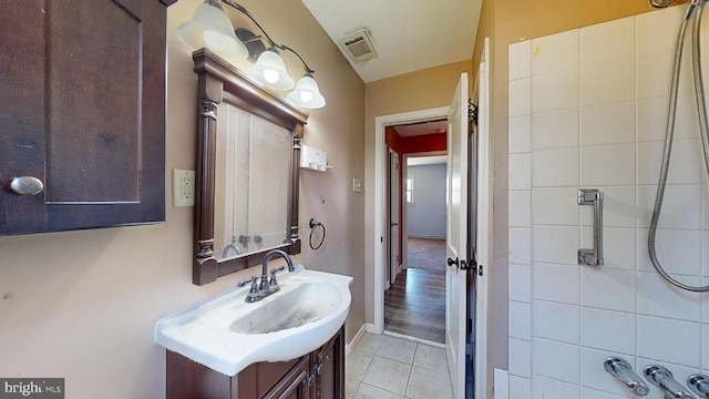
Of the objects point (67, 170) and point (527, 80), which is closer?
point (67, 170)

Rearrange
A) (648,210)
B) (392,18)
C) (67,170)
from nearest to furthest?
(67,170) → (648,210) → (392,18)

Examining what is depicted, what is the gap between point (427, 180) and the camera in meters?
7.44

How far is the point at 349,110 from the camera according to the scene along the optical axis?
6.68 feet

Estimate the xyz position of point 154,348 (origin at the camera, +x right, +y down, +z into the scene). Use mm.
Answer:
(-638, 476, 757)

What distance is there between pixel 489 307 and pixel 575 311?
32 cm

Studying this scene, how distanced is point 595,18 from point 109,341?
6.77 ft

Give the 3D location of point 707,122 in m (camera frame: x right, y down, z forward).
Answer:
(1.26, -0.27, 0.84)

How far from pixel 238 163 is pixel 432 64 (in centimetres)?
187

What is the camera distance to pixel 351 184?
2.07 meters

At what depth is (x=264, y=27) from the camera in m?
1.19

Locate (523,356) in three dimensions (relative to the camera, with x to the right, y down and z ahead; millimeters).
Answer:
(756, 701, 1061)

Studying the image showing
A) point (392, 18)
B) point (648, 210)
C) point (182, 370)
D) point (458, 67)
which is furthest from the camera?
point (458, 67)

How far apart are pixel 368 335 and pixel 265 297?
1620mm

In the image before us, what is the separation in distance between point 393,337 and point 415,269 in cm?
222

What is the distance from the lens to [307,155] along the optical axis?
144 centimetres

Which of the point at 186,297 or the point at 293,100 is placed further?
the point at 293,100

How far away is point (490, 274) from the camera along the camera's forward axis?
1.16m

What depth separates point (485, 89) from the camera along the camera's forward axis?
1237 mm

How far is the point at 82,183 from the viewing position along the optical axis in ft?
1.56

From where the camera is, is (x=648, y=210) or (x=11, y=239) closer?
(x=11, y=239)

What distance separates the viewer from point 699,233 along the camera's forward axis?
0.88 metres

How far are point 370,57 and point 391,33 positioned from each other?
28cm
